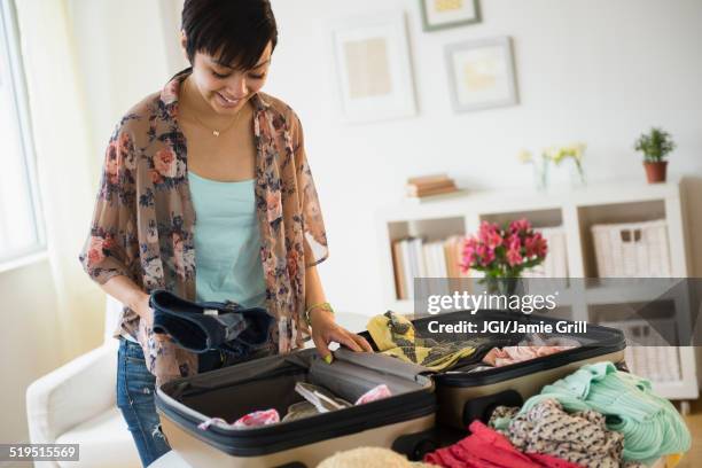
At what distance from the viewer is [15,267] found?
3.51 meters

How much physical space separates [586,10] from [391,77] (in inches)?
35.9

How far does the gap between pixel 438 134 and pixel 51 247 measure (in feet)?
5.90

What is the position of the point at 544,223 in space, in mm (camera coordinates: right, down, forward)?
(874, -49, 3889)

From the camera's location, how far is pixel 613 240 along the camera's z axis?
3518mm

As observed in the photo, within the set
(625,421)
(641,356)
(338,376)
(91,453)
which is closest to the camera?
(625,421)

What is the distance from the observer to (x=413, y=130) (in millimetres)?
4043

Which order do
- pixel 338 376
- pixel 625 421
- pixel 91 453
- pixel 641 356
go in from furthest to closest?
pixel 641 356 > pixel 91 453 > pixel 338 376 > pixel 625 421

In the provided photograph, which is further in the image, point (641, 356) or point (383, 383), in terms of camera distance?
point (641, 356)

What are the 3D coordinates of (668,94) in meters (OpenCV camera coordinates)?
(1.35, -0.60, 3.67)

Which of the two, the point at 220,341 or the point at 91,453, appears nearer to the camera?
the point at 220,341

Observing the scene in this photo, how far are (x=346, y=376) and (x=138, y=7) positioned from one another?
3097mm

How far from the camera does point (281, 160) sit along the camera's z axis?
1.73 meters

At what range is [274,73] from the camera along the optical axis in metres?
4.21

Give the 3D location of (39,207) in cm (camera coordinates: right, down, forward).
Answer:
(-138, -12, 380)

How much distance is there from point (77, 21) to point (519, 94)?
2089mm

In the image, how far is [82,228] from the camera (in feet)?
12.8

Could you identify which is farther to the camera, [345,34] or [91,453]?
[345,34]

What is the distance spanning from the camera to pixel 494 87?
12.7ft

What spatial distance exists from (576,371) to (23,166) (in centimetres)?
301

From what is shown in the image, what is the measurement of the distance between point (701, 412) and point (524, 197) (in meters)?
1.12

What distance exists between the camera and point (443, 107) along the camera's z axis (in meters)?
4.00

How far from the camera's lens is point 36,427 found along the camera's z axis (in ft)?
9.50
